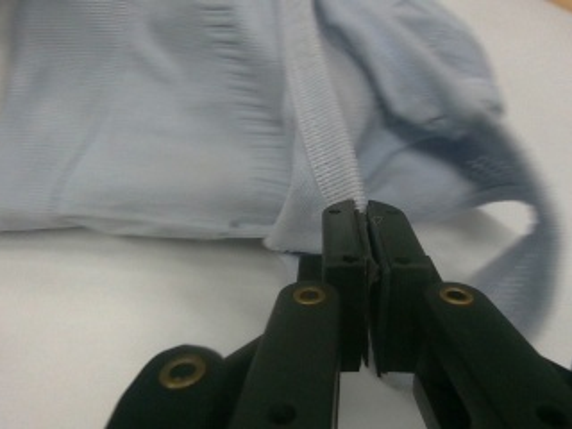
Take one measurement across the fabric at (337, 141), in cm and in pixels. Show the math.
Physical span ≈ 21.1 cm
Edges: (8, 85), (531, 174)
Span in the image = √((531 - 8)² + (174 - 85)²) = 531 px
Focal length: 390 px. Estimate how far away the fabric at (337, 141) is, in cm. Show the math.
Depth = focal length × physical span / span in the image = 390 × 21.1 / 531 = 15.5 cm
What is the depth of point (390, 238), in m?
0.086
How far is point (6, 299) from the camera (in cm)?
16.1
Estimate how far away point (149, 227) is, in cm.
14.8
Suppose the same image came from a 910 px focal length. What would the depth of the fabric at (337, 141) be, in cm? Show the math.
Depth = focal length × physical span / span in the image = 910 × 21.1 / 531 = 36.2 cm
